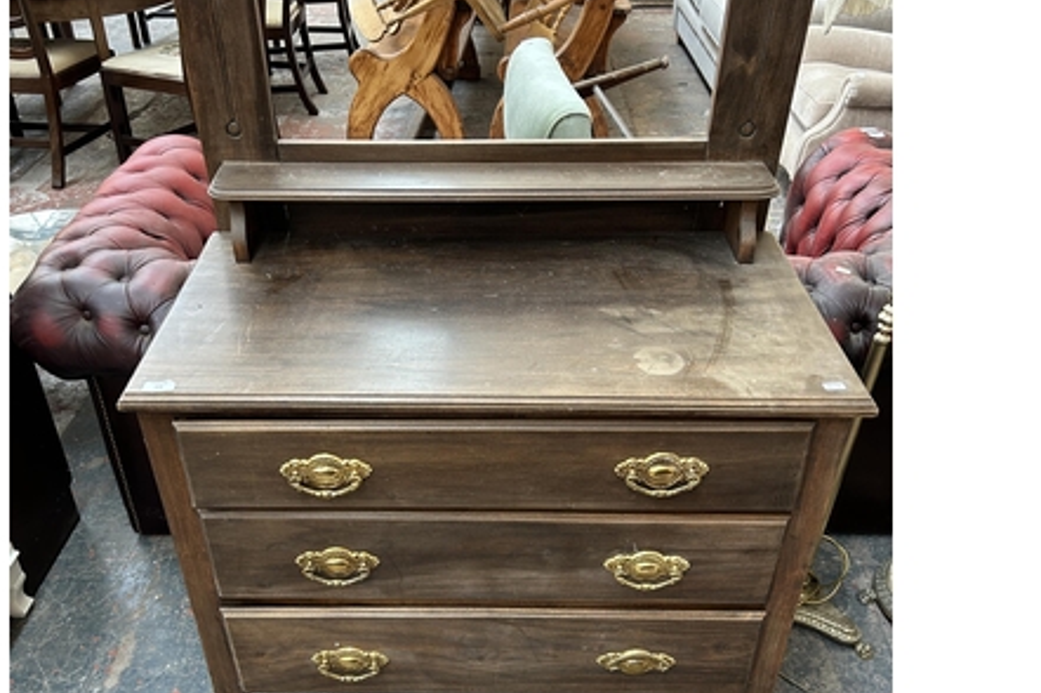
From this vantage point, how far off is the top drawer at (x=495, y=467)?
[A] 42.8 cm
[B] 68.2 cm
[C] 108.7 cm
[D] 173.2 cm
D
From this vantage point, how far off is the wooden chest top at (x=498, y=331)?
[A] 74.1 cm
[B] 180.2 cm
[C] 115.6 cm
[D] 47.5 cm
B
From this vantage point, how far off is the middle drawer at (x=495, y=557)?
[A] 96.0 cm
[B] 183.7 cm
B
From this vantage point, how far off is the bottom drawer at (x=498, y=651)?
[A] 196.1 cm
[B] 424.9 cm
A
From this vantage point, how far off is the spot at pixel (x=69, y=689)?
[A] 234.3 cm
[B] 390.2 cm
A
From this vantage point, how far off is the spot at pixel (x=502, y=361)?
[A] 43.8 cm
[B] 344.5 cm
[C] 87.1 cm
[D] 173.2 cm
D
